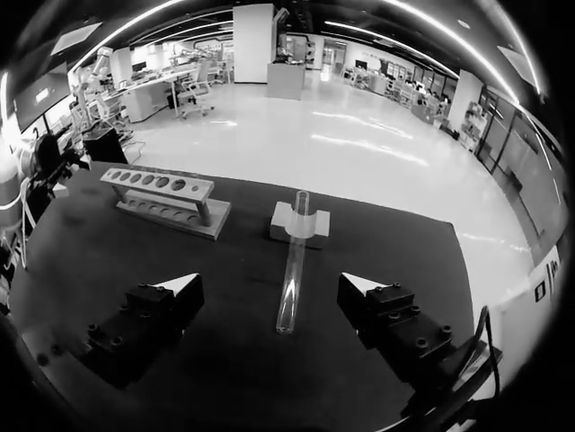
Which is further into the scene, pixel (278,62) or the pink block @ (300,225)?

Pixel (278,62) is the farther one.

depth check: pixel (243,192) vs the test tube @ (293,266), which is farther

Pixel (243,192).

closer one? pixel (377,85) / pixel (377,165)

Pixel (377,165) is closer.

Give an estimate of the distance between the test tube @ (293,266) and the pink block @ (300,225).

I get 2.3 inches.

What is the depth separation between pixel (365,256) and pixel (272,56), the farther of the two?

131.5 inches farther.

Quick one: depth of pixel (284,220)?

Around 10.1 inches.

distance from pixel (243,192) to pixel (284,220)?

Looks like 4.6 inches.

